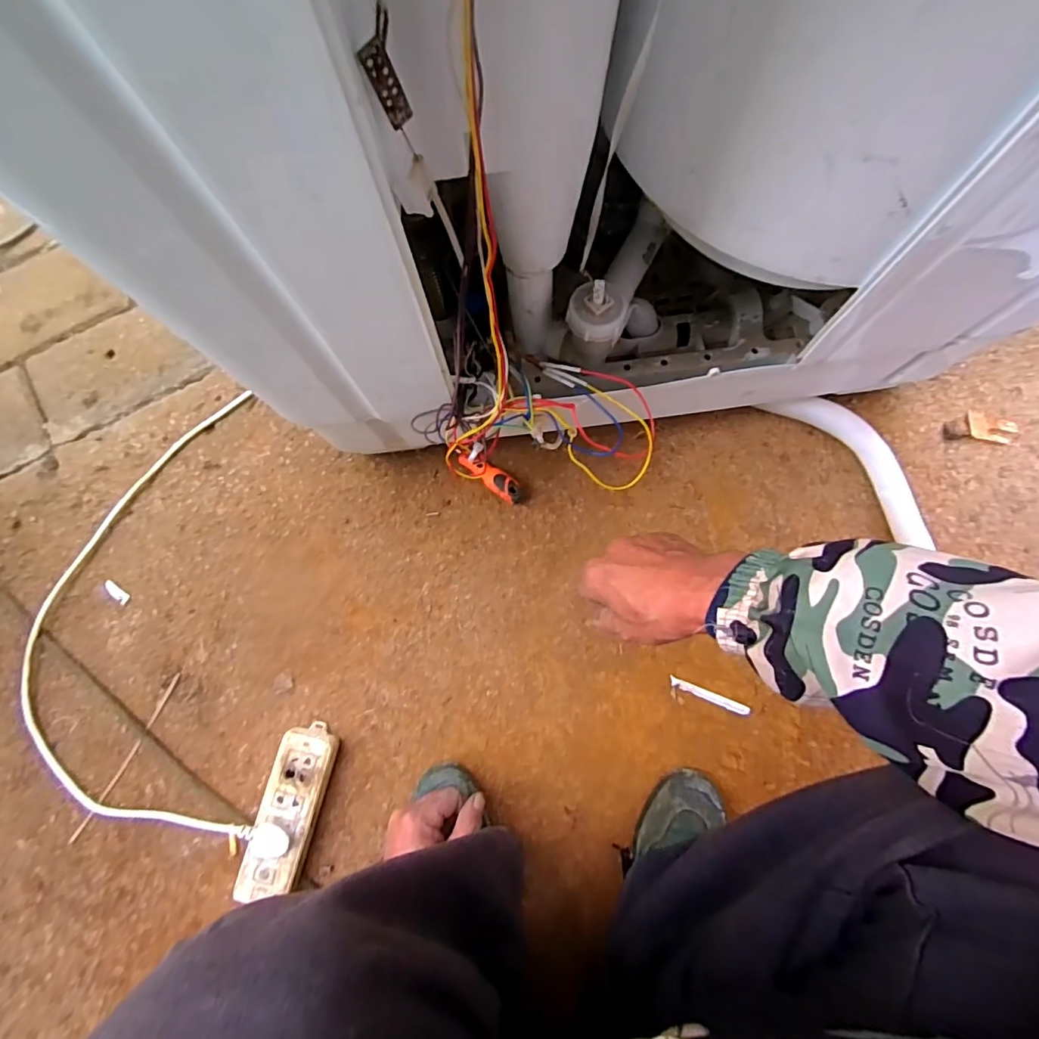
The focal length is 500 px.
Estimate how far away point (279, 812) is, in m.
0.54
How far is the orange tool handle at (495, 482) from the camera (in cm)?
63.7
